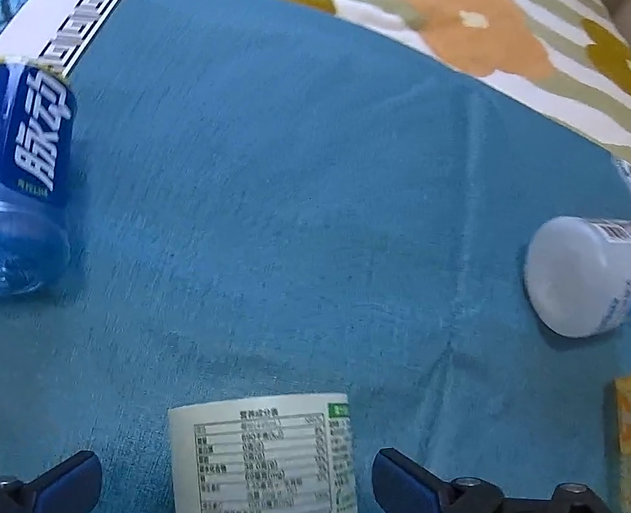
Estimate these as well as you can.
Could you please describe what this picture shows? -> A gripper reaches toward a container with a printed white label on a blue cloth, with a blue bottle on the left, a white container on the right and a floral-patterned fabric at the top.
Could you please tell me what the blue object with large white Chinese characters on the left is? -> It is a drink bottle with a blue label.
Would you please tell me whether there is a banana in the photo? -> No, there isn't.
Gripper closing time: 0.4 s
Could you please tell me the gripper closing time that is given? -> 0.4 s
From where this photo was taken, how far away is the blue cloth at (313, 191)? I need it in cm. -> 23.6 cm
